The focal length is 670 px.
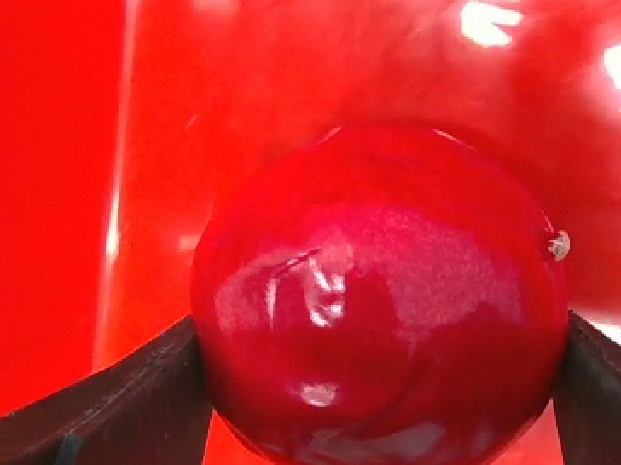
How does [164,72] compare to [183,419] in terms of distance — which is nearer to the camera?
[183,419]

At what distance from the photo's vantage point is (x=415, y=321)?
115 mm

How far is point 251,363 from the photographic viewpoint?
12.2 centimetres

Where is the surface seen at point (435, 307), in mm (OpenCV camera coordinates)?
(22, 13, 115)

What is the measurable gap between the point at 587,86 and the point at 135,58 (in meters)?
0.125

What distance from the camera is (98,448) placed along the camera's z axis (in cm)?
7.9

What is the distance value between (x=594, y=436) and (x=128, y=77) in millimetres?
162

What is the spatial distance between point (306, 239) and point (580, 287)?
3.54 inches

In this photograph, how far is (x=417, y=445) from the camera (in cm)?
12.1

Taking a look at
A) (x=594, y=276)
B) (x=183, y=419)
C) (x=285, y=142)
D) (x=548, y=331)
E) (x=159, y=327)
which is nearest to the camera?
(x=183, y=419)

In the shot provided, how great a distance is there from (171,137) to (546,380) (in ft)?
0.427

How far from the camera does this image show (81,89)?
18.9 cm

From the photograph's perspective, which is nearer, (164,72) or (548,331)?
(548,331)

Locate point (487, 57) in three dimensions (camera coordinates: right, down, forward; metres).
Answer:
(0.045, -0.044, 0.165)

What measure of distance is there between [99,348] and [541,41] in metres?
0.167

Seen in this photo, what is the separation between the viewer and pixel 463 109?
171 millimetres

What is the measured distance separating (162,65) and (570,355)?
0.458 ft

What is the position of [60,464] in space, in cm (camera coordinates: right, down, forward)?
(-2.6, 2.4, 7.2)

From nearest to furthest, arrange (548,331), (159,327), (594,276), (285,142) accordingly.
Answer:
(548,331) < (594,276) < (285,142) < (159,327)

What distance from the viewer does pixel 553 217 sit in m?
0.169

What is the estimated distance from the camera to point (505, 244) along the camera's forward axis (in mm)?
121

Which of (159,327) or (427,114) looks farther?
(159,327)

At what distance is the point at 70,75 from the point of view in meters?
0.184
